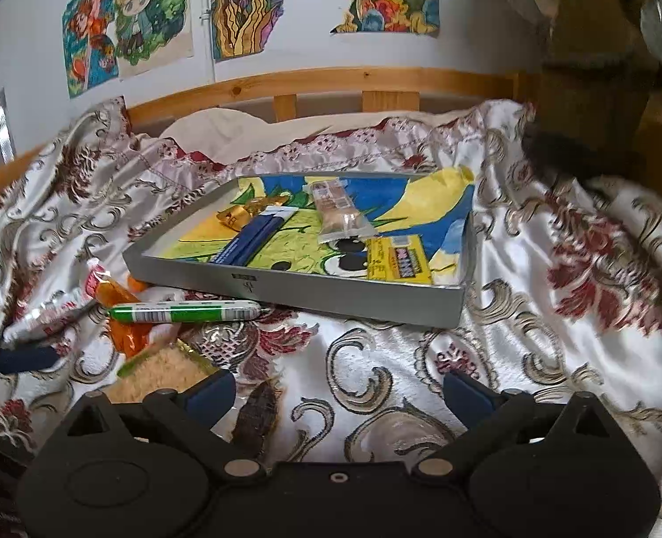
(1) Estimate the distance between the camera and the patterned bedspread @ column 424, row 364. Reply in plain English.
Solution: Estimated at 21.5 centimeters.
(2) Estimate the distance between the camera and the grey tray @ column 291, row 293. Reply in plain English.
Solution: Estimated at 25.3 centimeters.
(3) Estimate the distance between the camera and the yellow packet @ column 397, row 258. Reply in plain English.
Solution: Estimated at 27.6 centimeters.
(4) Estimate the distance between the camera and the dark blue bar @ column 247, row 236. Reply in plain English.
Solution: Estimated at 35.8 centimeters.
(5) Estimate the distance between the camera and the wooden bed rail @ column 335, row 81. Reply in plain English.
Solution: Estimated at 60.8 centimeters.
(6) Estimate the distance between the camera and the gold-wrapped sweet @ column 236, row 215. Reply in plain English.
Solution: Estimated at 39.8 centimeters.
(7) Range to pixel column 506, row 107? Reply in plain English.
Solution: The depth is 42.8 centimeters.
(8) Report the depth value at pixel column 213, row 352. Reply in plain English.
Solution: Close to 25.8 centimeters.
